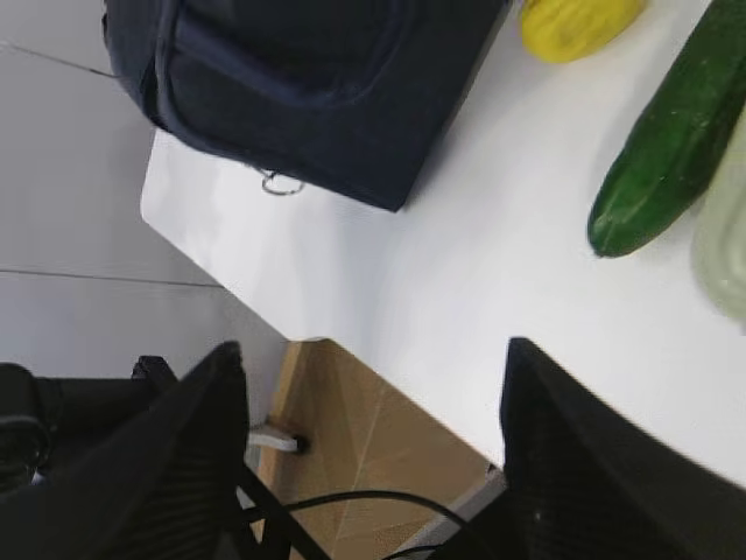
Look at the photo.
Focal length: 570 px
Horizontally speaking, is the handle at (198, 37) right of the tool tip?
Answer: No.
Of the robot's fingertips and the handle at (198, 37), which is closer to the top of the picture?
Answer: The handle at (198, 37).
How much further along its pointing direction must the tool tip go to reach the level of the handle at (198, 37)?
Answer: Approximately 167 mm.
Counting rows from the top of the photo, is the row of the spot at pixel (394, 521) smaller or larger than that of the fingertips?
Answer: Larger.
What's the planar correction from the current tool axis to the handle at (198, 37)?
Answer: 70 mm to the left; 57 mm up.
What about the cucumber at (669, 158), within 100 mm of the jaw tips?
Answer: No.
